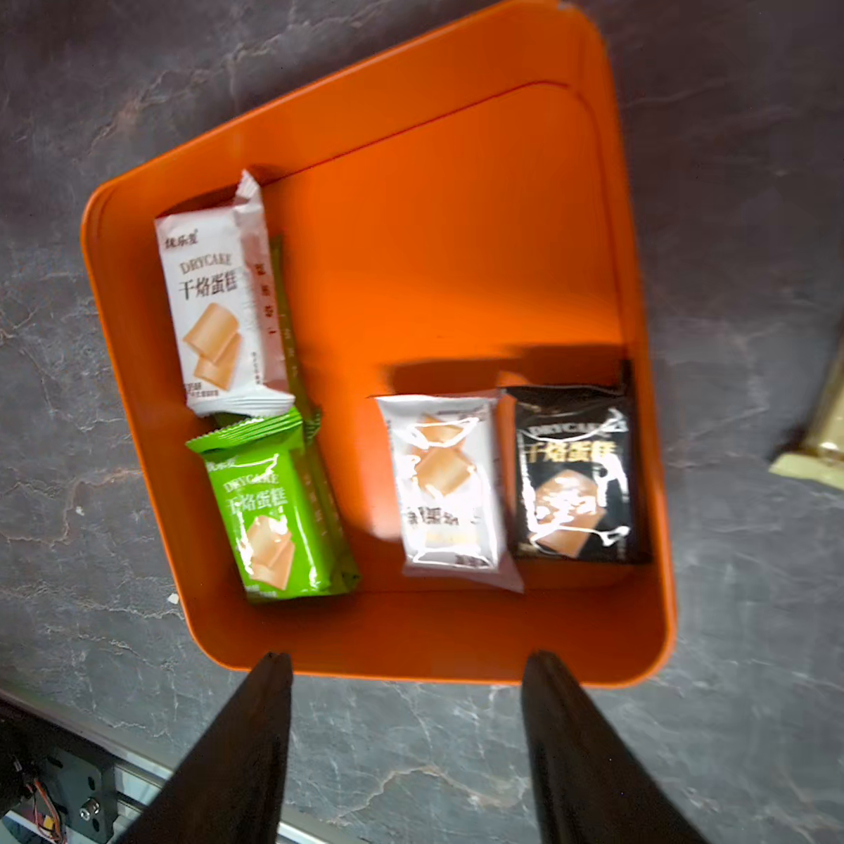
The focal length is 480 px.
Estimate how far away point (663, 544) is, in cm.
13.2
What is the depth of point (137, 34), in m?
0.218
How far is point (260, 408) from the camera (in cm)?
19.9
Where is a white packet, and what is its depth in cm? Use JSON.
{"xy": [214, 241], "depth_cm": 18.8}
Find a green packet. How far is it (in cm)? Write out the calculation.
Pixel: (266, 470)
Opposite edges: (243, 421), (306, 596)
Size in pixels = √((306 − 243)² + (596 − 421)²) = 186 px
Physical size ≈ 7.6 cm
Distance = focal length × physical size / size in pixels = 480 × 7.6 / 186 = 19.6 cm
